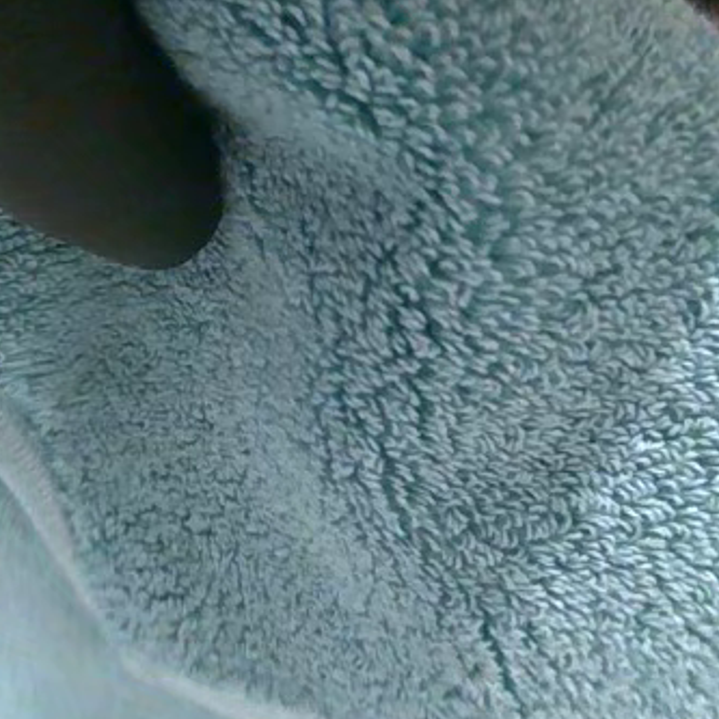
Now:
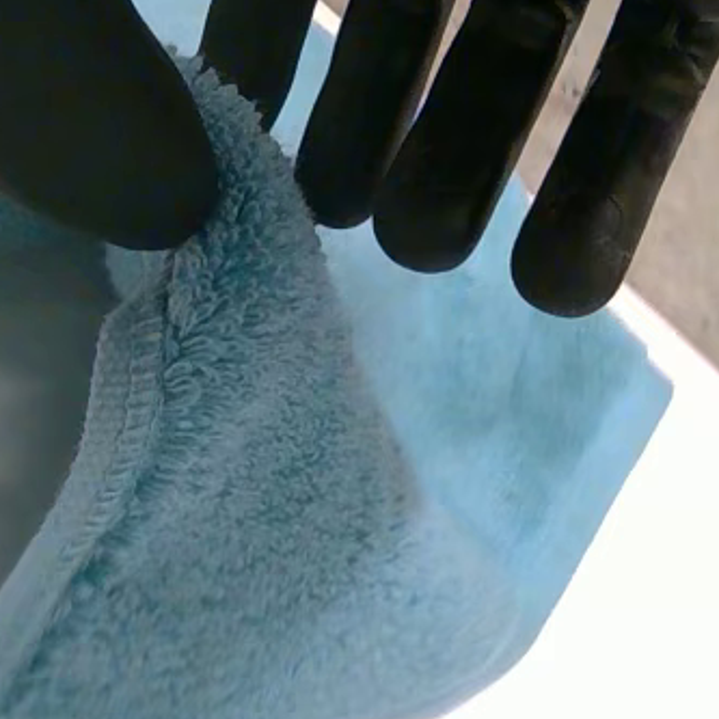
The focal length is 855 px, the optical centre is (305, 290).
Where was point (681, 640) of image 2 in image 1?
out of view
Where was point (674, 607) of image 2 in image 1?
out of view
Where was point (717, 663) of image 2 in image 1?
out of view
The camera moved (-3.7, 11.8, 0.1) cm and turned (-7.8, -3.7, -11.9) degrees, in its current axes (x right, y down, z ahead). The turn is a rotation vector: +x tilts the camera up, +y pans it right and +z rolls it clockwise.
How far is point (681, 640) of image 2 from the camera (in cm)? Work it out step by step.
In image 1: out of view, so can't triangulate
Depth by eye ≈ 33.3 cm
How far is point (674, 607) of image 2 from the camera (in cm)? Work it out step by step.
In image 1: out of view, so can't triangulate
Depth by eye ≈ 34.8 cm
